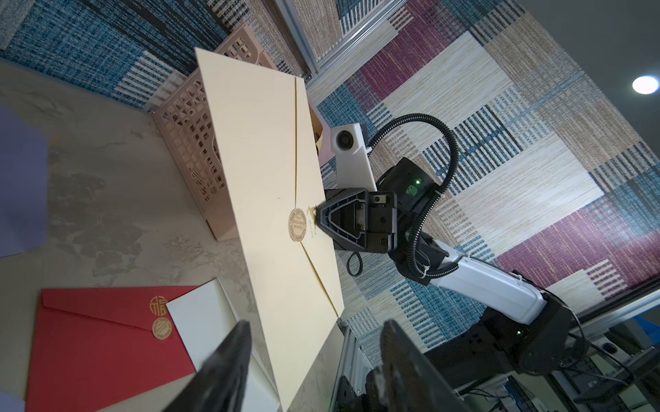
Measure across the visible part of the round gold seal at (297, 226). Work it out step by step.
Actual size ~ 2.6 cm
Opposite edges: (297, 208), (297, 241)
Size in pixels = 241 - 208 = 33 px
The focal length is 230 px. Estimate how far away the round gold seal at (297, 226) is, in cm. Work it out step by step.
Distance = focal length * actual size / size in pixels = 230 * 2.6 / 33 = 18.1 cm
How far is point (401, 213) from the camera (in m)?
0.305
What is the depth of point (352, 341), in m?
0.715
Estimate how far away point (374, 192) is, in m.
0.275
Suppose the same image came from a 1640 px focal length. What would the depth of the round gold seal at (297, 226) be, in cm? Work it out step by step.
Distance = focal length * actual size / size in pixels = 1640 * 2.6 / 33 = 129.2 cm
